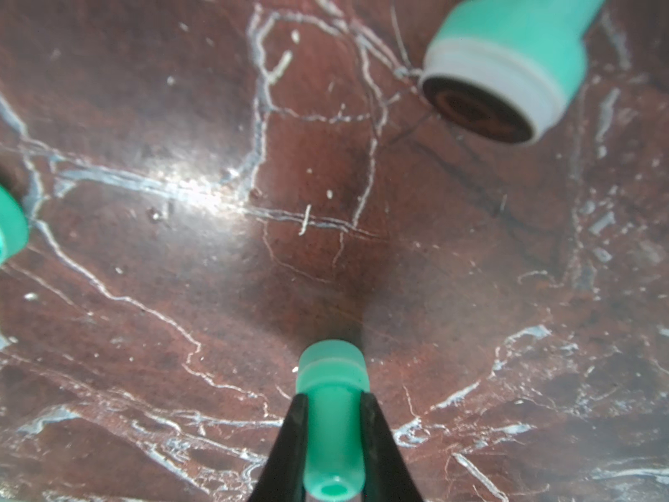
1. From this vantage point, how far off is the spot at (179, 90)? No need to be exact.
6 cm
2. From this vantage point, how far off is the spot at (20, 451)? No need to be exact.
13 cm
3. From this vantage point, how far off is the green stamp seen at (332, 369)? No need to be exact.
9 cm
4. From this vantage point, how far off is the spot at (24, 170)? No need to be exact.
7 cm
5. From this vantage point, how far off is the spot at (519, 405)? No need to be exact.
13 cm
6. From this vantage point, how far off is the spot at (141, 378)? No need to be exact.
11 cm
